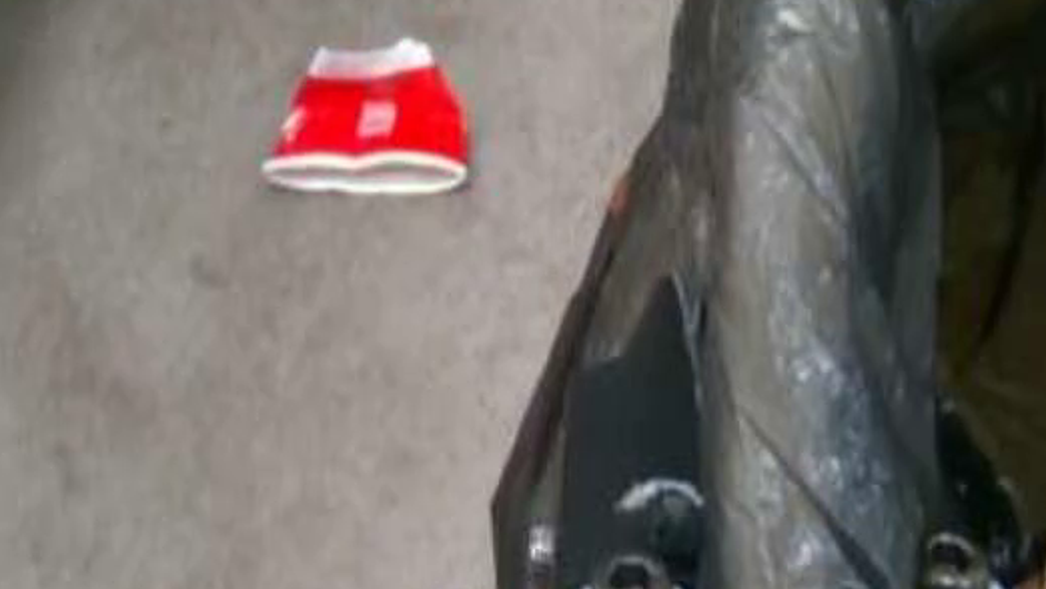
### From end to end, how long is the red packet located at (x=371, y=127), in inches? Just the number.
5.6

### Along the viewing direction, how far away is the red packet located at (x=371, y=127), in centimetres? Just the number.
78.1

